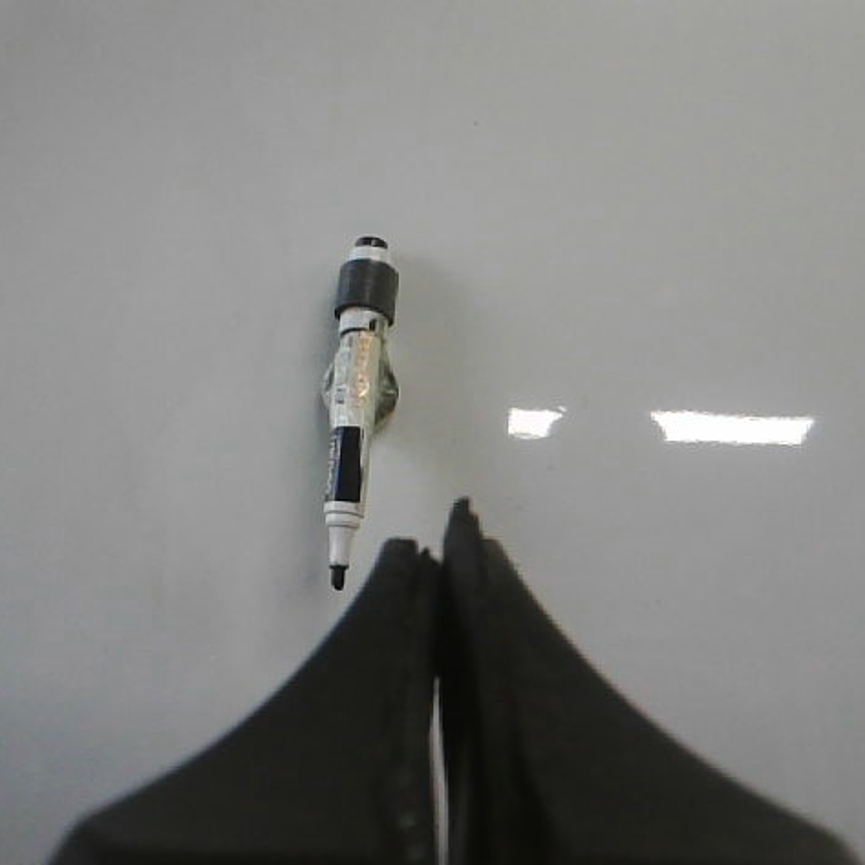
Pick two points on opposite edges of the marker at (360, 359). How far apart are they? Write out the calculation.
Physical size ≈ 11.4 cm
Endpoints: (358, 526), (363, 239)
Size in the image = sqrt((363 - 358)^2 + (526 - 239)^2) = 287 px
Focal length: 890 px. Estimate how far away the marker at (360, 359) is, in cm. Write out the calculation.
Distance from the camera = focal length * physical size / size in the image = 890 * 11.4 / 287 = 35.4 cm
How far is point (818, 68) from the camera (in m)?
0.381
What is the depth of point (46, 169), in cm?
37.8
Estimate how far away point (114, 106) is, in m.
0.381
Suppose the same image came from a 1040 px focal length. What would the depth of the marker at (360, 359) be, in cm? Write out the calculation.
Distance from the camera = focal length * physical size / size in the image = 1040 * 11.4 / 287 = 41.3 cm
